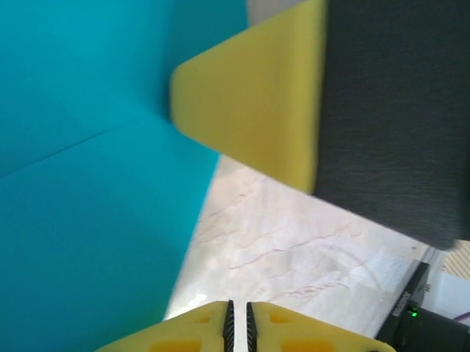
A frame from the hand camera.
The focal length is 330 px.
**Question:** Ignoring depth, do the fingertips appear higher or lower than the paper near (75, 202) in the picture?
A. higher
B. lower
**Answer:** B. lower

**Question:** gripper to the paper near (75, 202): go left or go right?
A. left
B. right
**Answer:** A. left

